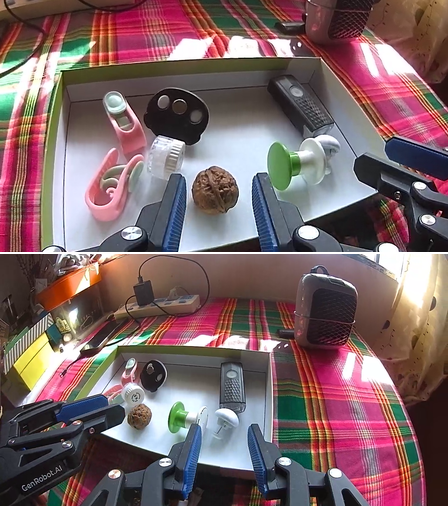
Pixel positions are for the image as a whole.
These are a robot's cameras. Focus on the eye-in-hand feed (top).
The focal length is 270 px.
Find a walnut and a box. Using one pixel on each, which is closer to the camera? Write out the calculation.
Walnut: pixel (214, 190), depth ≈ 15.2 cm
Box: pixel (175, 67), depth ≈ 21.5 cm
Compare the depths: 15.2 < 21.5
Closer to the camera: walnut
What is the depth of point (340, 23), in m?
0.32
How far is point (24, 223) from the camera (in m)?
0.13
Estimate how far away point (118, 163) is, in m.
0.18
